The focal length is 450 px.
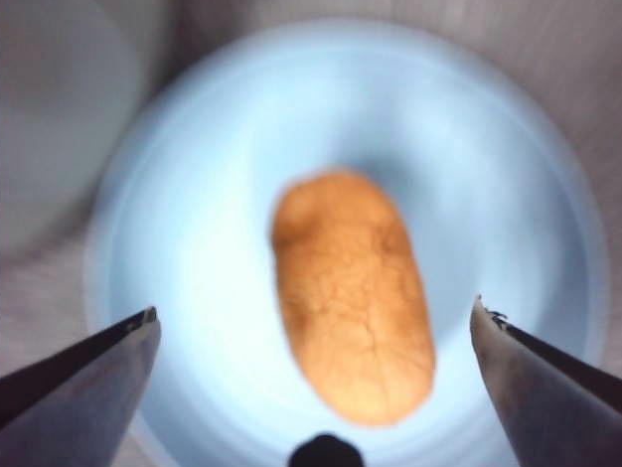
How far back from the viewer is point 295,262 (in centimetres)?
15.8

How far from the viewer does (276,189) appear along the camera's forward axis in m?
0.21

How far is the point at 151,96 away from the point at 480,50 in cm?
14.4

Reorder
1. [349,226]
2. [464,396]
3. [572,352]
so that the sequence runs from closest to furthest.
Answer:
1. [349,226]
2. [572,352]
3. [464,396]

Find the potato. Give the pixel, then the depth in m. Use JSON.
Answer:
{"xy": [352, 290], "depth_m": 0.151}

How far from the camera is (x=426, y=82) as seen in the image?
18.4cm

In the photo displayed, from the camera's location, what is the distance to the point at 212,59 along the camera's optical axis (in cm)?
21.6

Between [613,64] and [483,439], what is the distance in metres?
0.17

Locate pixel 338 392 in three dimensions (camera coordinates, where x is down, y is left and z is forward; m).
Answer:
(0.056, -0.010, 0.156)

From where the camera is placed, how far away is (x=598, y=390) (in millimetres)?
87

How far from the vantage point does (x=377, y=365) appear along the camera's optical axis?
151 millimetres

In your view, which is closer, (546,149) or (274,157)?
(546,149)

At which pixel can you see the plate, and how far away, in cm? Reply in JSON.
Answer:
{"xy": [193, 224], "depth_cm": 21.1}

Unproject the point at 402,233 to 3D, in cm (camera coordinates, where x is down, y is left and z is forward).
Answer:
(0.0, -3.3, 16.2)

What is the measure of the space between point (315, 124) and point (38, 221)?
0.12 meters

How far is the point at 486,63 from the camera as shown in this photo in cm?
20.0

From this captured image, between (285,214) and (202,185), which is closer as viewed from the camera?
(285,214)

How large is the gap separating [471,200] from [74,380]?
0.16m

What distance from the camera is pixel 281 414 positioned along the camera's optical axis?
8.27 inches
